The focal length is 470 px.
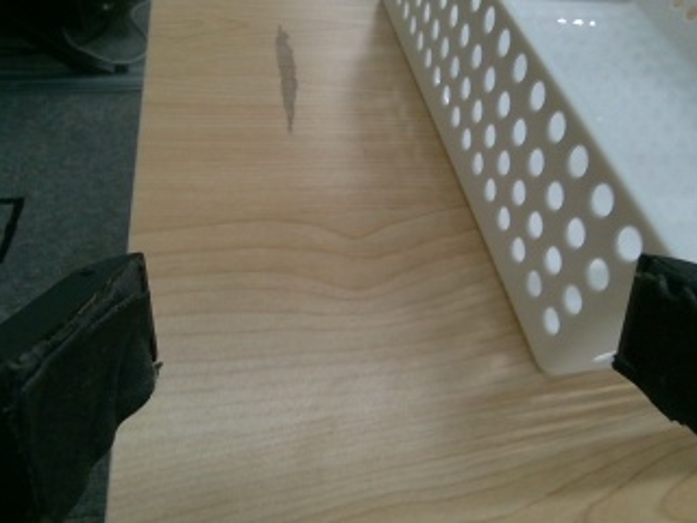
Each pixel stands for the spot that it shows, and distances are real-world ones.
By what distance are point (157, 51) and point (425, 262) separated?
0.606 ft

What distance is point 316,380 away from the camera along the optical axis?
6.39 inches

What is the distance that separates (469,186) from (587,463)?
0.382 ft

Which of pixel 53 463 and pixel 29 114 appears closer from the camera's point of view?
pixel 53 463

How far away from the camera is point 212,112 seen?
230 millimetres

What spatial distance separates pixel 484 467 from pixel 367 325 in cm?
6.1

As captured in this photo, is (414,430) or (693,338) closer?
(693,338)

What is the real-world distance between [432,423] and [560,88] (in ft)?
0.373

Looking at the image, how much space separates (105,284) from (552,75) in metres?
0.139

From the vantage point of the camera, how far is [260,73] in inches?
9.91

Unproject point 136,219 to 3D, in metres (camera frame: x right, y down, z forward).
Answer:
(-0.086, -0.017, 0.190)

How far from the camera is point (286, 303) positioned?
17.7 cm

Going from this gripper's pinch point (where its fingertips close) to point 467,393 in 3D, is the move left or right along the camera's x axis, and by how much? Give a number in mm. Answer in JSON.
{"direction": "right", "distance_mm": 35}

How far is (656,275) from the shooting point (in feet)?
0.267

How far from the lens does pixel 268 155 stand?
0.716 feet

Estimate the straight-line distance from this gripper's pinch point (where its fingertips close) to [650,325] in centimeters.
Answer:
5.5

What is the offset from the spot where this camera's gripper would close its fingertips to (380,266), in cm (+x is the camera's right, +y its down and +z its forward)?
(0.6, -0.5, 7.8)

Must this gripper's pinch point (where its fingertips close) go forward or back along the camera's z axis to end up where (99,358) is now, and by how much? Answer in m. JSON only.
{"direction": "back", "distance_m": 0.043}

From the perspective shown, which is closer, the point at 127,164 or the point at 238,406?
the point at 238,406

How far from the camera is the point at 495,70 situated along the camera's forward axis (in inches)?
7.05

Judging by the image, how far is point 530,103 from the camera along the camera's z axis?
0.160m

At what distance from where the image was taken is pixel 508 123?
0.570 ft

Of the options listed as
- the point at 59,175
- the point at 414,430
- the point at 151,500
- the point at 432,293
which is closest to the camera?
the point at 151,500

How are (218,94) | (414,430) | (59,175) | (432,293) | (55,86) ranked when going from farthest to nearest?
1. (55,86)
2. (59,175)
3. (218,94)
4. (432,293)
5. (414,430)

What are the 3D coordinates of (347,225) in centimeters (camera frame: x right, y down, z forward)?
(-0.1, -1.5, 20.1)

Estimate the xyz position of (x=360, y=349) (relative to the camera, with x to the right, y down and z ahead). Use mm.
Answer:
(4, 32, 171)

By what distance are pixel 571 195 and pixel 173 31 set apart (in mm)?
231
